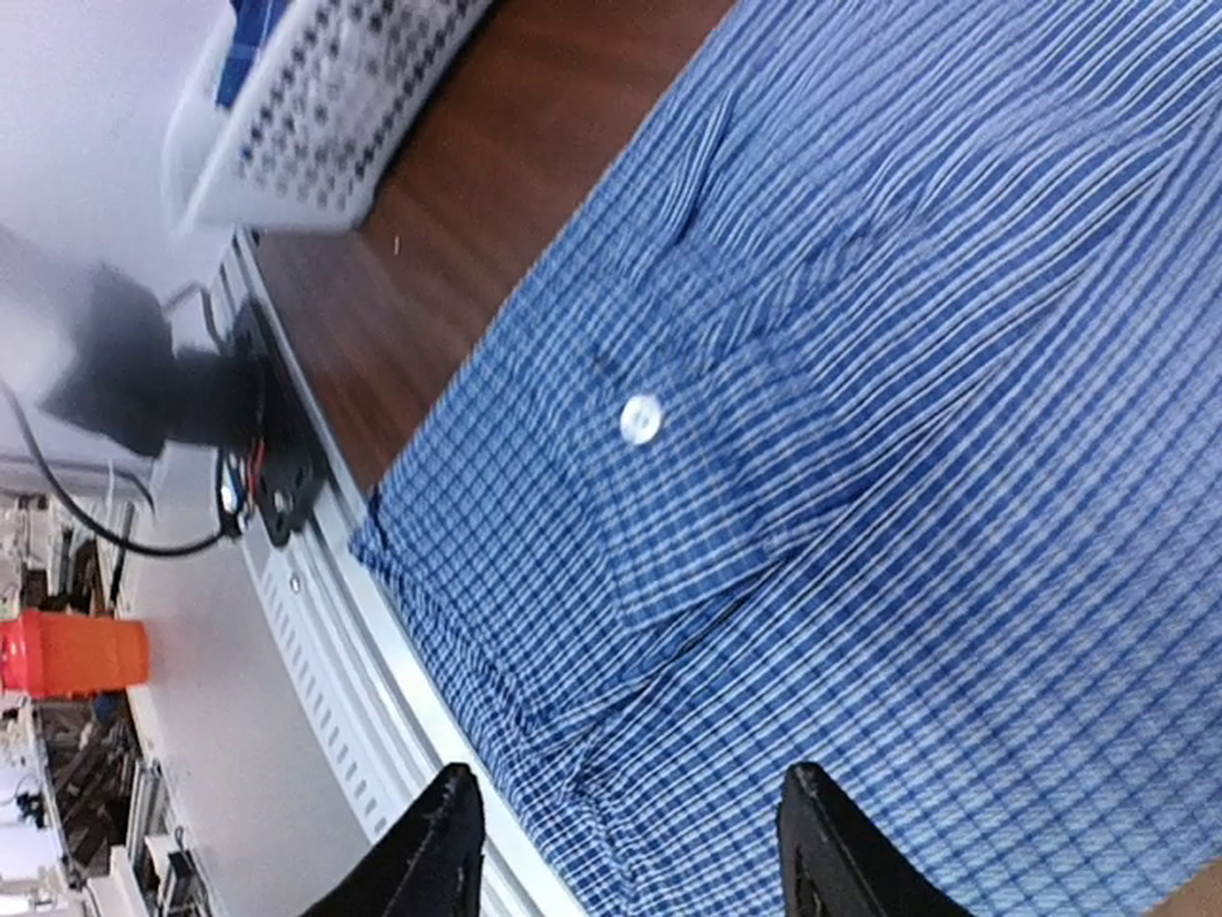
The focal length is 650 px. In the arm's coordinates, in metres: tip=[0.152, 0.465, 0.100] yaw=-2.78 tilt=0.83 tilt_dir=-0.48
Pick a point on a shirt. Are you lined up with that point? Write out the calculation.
Shirt: pixel (898, 344)
Going straight down, the gripper lands at: (818, 698)
Offset right in the image ≈ 0.030 m
Offset up in the image ≈ 0.089 m
Image right, in the arm's axes = (cos(yaw), sin(yaw)) = (cos(-2.78), sin(-2.78)) = (-0.935, -0.354)
Image up, in the arm's axes = (-sin(yaw), cos(yaw)) = (0.354, -0.935)
Move = offset right · image right + offset up · image up = 0.030 · (-0.935, -0.354) + 0.089 · (0.354, -0.935) = (0.003, -0.094) m
Goal = tip + move = (0.152, 0.465) + (0.003, -0.094) = (0.155, 0.371) m
Distance to move = √(0.003² + (-0.094)²) = 0.094 m
Lined up (within 0.02 m)? 0.094 ≥ 0.02, so no
